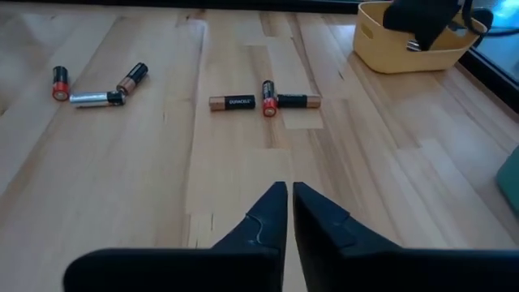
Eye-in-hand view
| L/R of the copper-tipped battery at 130,81 w.r.t. gripper | left |
| fingertip approach offset of the copper-tipped battery at 130,81 (inches) | 7.9 |
| L/R offset from the fingertips to the yellow bin at 379,43 (inches; positive means right) | 5.4 |
| left/right shift for the silver battery at 87,100 (inches; use signs: + is right) | -7.4 |
